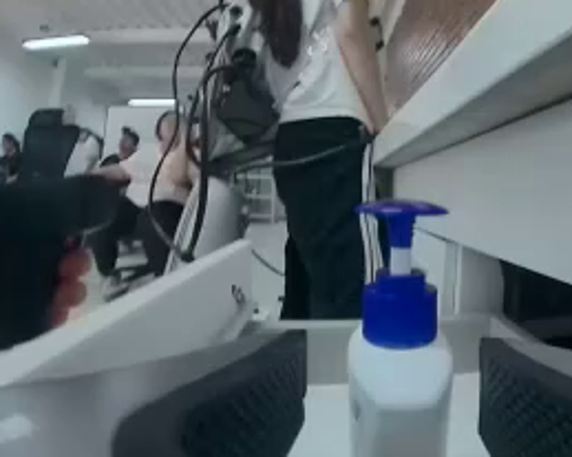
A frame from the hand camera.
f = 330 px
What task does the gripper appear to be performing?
Grasping or placing a bottle.

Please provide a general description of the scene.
A white bottle with a blue pump top stands between two dark gripper fingers in the foreground. Behind it, a person in a white top and dark trousers stands near some black cables. Other people are visible in the background of a bright indoor room with ceiling lights.

Along the viewing direction, how far away is the pump bottle near (396, 451)? Roughly is fine.
101 millimeters.

which one is more distant the point at (482, 195) or the point at (378, 367)
The point at (482, 195).

Let me know the depth of the point at (363, 365). Roughly is fine.
102 millimeters.

Give me the range from the camera to the point at (464, 347). Roughly is fine.
270 millimeters.

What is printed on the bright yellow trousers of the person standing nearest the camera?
The trousers are dark, not yellow.

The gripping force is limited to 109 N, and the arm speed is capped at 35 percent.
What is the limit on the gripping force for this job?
The gripping force is limited to 109 N.

